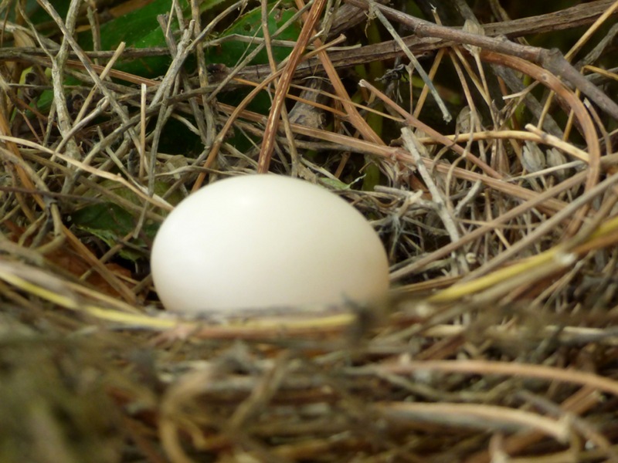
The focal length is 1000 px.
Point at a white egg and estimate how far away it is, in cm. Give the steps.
Pixel: (266, 248)
Opposite edges: (153, 248), (382, 248)
Size in the image = 382 - 153 = 229 px
True size ≈ 2.9 cm
Distance = focal length × true size / size in the image = 1000 × 2.9 / 229 = 12.7 cm
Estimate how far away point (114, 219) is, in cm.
15.2
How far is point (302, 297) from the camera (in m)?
0.12
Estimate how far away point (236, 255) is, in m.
0.12
